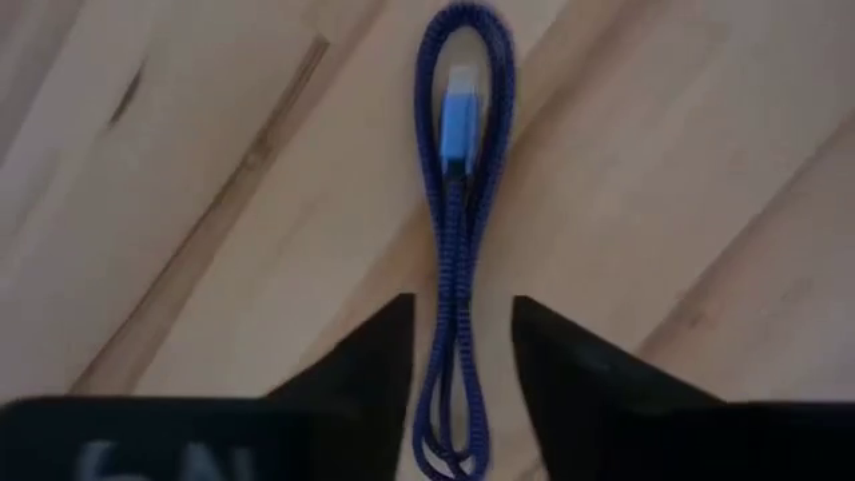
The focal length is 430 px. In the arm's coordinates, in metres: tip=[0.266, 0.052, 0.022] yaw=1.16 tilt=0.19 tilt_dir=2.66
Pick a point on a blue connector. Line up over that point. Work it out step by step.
Blue connector: pixel (461, 108)
Going straight down, the gripper lands at: (466, 305)
Error right in the image ~ -0.001 m
Error up in the image ~ 0.054 m
Image right, in the arm's axes = (cos(yaw), sin(yaw)) = (cos(1.16), sin(1.16)) = (0.399, 0.917)
Image up, in the arm's axes = (-sin(yaw), cos(yaw)) = (-0.917, 0.399)
Move = error right * image right + error up * image up = -0.001 * (0.399, 0.917) + 0.054 * (-0.917, 0.399) = (-0.050, 0.021) m
Target = tip + move = (0.266, 0.052) + (-0.050, 0.021) = (0.216, 0.073) m
Length of the move = sqrt((-0.050)**2 + 0.021**2) = 0.054 m
Lined up to begin with (within 0.02 m)? 0.054 >= 0.02, so no
